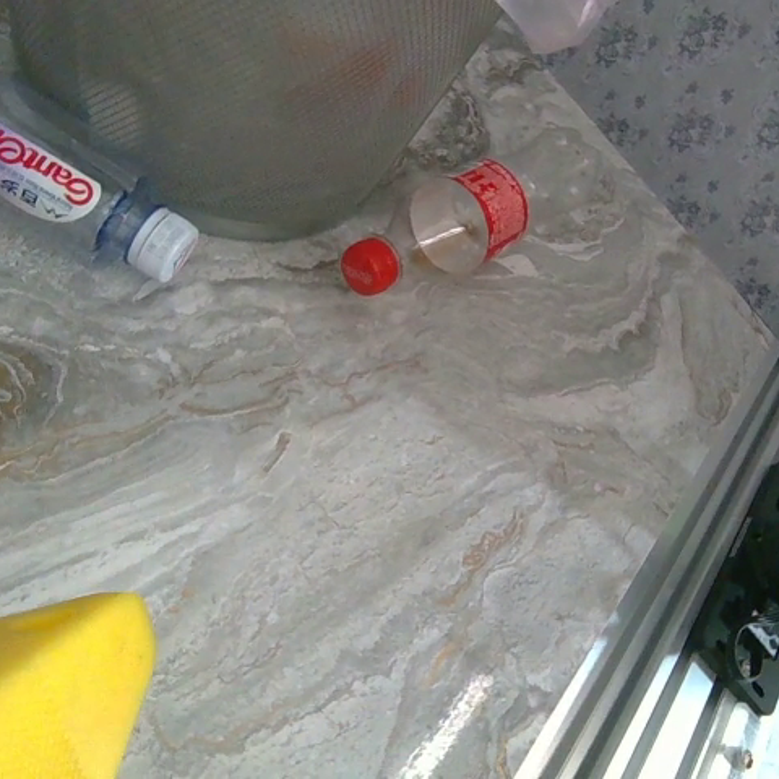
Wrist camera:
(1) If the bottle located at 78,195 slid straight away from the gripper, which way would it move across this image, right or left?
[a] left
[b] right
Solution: a
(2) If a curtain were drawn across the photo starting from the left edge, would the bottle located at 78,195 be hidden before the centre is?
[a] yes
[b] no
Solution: a
